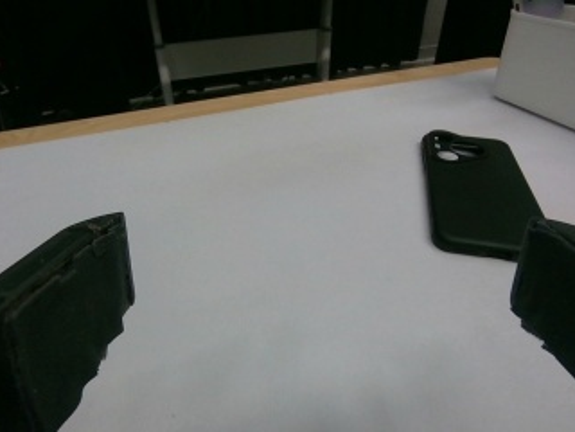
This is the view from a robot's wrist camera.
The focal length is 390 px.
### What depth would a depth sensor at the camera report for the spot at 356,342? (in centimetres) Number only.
19.7

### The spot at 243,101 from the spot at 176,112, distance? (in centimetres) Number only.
8.7

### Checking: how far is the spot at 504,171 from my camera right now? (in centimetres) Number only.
31.3

